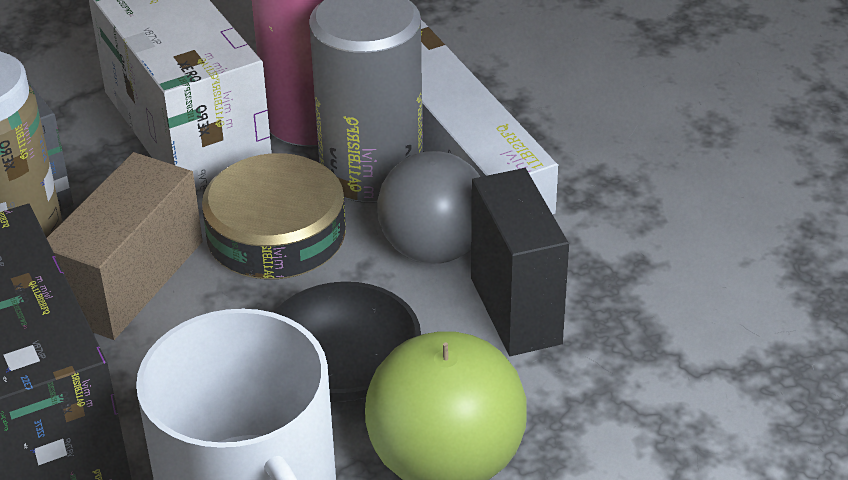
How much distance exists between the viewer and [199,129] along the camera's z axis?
3.219ft

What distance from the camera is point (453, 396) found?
2.548 ft

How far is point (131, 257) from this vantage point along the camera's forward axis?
90.0 centimetres

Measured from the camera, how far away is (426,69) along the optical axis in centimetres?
103.6

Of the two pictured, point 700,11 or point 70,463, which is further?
point 700,11

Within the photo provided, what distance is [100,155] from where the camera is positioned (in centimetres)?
103.8

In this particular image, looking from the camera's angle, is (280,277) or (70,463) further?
(280,277)

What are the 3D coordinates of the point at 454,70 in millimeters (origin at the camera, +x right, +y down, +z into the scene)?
(20, -110, 1035)

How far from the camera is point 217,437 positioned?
844 mm

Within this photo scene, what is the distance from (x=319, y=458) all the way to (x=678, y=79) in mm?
451

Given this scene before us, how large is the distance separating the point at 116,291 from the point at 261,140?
0.539 ft

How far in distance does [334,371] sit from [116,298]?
0.13m

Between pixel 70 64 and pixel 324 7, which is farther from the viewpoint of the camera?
pixel 70 64

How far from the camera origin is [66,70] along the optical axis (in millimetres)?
1110

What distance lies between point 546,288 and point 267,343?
16.3 centimetres

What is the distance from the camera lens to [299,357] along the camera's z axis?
0.79 metres

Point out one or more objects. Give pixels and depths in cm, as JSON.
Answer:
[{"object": "can", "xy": [274, 216], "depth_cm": 93.6}]

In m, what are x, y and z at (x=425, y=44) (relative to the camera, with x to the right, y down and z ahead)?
(0.001, -0.130, 1.058)
